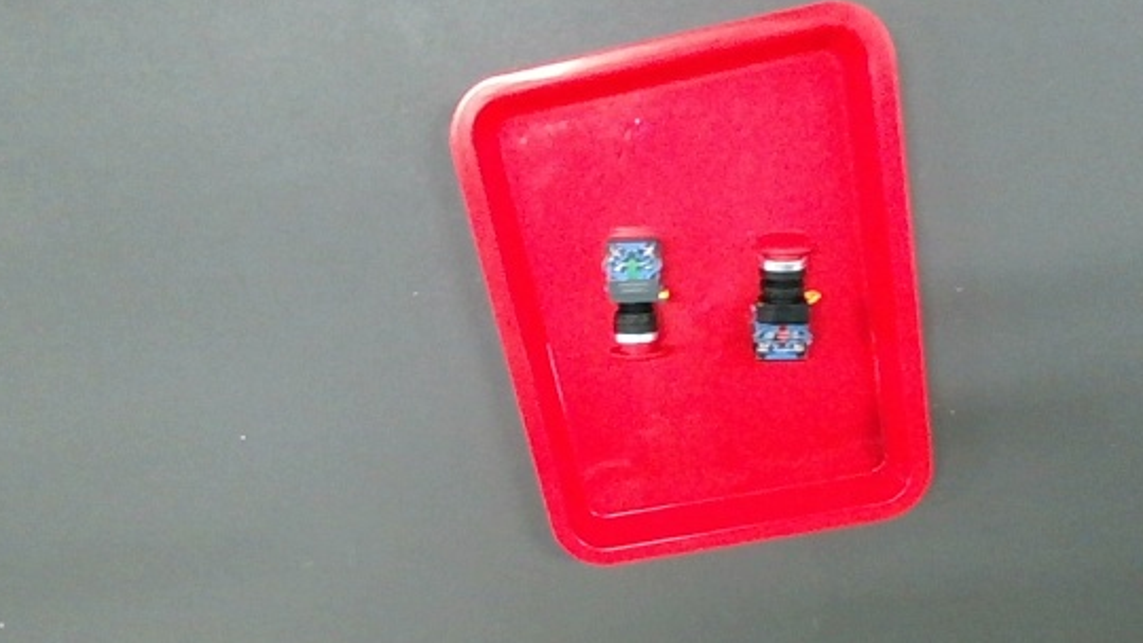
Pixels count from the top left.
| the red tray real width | 268 millimetres |
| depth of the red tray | 515 millimetres |
